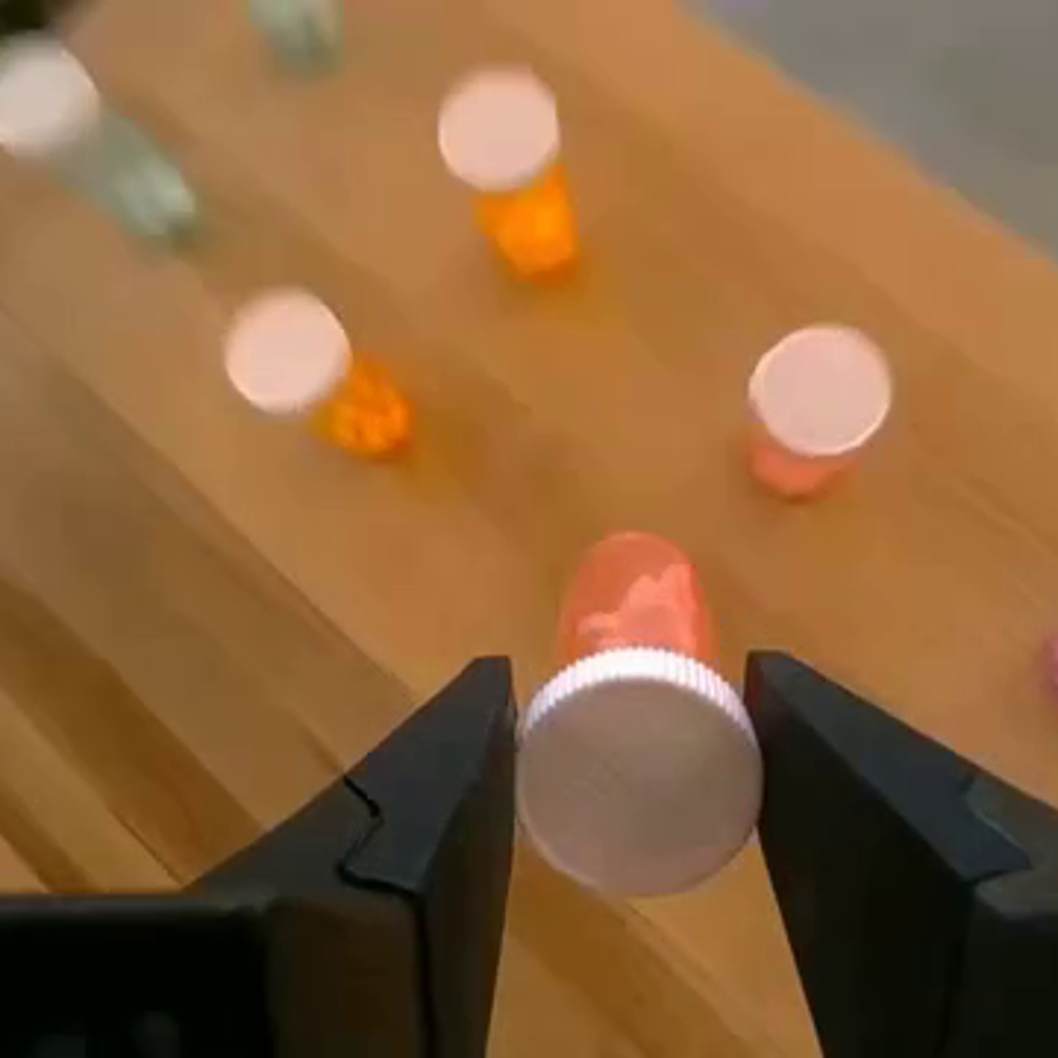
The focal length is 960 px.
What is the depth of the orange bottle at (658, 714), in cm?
9.2
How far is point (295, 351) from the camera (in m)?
0.204
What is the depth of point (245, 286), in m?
0.283
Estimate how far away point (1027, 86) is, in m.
1.240
